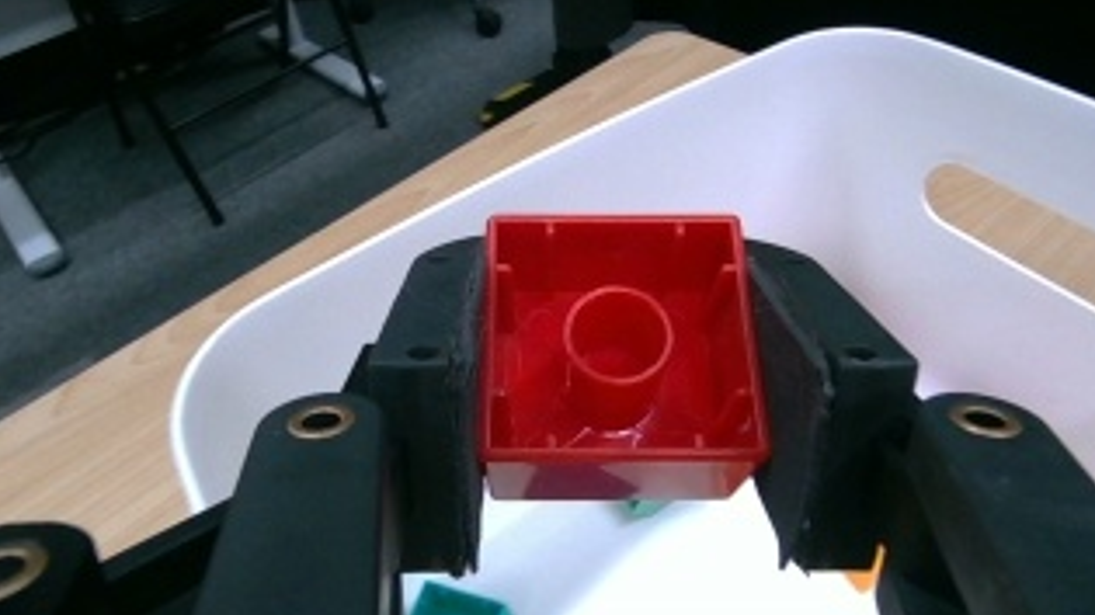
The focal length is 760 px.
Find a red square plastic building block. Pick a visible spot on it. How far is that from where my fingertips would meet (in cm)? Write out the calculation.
Where the fingertips would meet: at (596, 297), depth ≈ 10.8 cm
Red square plastic building block: at (610, 328), depth ≈ 10.7 cm
Forward = object depth - fingertip depth = 10.7 - 10.8 = -0.1 cm
Right of the fingertips ≈ 0.2 cm
Down from the fingertips ≈ 0.4 cm
Straight-line distance = √(forward² + right² + down²) = √((-0.1)² + 0.2² + 0.4²) = 0.5 cm
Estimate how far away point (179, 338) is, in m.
0.393
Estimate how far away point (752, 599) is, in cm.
27.5
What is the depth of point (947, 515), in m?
0.067
